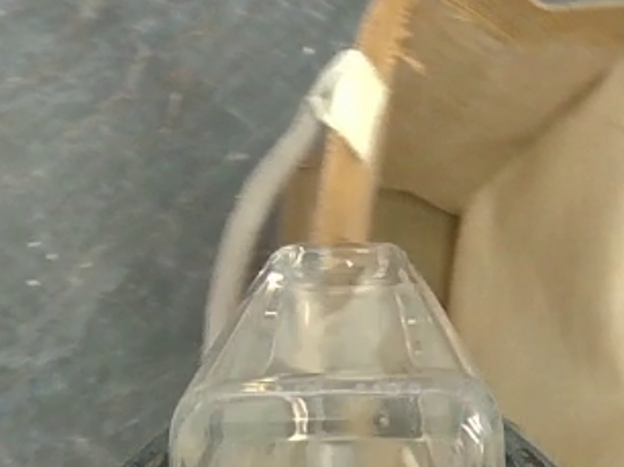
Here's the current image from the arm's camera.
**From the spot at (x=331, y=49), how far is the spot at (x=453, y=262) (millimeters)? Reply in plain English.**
The Euclidean distance from the spot at (x=331, y=49) to the spot at (x=453, y=262) measures 196 millimeters.

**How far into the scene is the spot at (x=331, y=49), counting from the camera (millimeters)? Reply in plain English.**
The range from the camera to the spot at (x=331, y=49) is 633 millimeters.

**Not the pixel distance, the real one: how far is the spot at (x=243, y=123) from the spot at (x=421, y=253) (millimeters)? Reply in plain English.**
Going straight from the spot at (x=243, y=123) to the spot at (x=421, y=253) covers 161 millimeters.

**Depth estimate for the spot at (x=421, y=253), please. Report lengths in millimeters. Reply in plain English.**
Relative to the camera, the spot at (x=421, y=253) sits at a depth of 561 millimeters.

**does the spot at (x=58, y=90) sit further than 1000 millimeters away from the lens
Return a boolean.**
false

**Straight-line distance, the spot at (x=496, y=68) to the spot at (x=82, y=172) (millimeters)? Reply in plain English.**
A straight line from the spot at (x=496, y=68) to the spot at (x=82, y=172) would be 296 millimeters long.

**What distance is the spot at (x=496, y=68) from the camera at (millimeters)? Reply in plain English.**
The spot at (x=496, y=68) appears at a camera distance of 401 millimeters.

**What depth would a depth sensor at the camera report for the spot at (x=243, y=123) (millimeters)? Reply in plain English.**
By my estimate, the spot at (x=243, y=123) is 595 millimeters from the camera.

